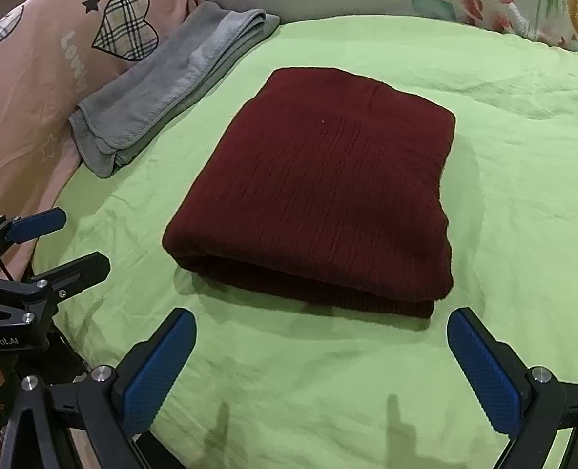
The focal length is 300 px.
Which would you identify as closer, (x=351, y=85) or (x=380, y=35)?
(x=351, y=85)

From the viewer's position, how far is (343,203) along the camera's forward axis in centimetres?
20.1

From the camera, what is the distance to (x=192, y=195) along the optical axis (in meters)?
0.237

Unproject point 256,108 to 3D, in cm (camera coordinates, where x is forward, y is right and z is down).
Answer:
(28.0, -3.5, -12.4)

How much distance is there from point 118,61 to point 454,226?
743 millimetres

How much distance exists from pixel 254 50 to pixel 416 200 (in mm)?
511

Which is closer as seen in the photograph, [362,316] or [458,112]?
[362,316]

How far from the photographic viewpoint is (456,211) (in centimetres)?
22.8

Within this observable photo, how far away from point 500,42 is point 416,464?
21.83 inches

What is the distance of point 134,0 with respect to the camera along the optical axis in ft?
1.533

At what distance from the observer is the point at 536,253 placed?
0.176 meters

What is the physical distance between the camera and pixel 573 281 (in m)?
0.148

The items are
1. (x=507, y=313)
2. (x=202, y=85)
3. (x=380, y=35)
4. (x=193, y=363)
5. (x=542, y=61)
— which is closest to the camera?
(x=507, y=313)

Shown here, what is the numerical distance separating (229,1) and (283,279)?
2.354 ft

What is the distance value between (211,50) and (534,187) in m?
0.589

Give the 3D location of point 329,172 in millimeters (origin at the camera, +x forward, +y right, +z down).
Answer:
(212, 29, -45)

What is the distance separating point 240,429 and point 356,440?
8.1cm

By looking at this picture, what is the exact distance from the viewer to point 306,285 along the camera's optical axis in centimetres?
22.5

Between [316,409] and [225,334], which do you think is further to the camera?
[225,334]

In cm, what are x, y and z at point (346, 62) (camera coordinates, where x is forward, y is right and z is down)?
(40.3, 8.4, -26.6)

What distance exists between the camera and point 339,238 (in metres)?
0.192

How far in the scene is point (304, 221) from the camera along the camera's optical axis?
0.649 feet

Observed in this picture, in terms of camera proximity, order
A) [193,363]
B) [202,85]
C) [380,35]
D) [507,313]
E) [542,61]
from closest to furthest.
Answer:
1. [507,313]
2. [193,363]
3. [542,61]
4. [380,35]
5. [202,85]
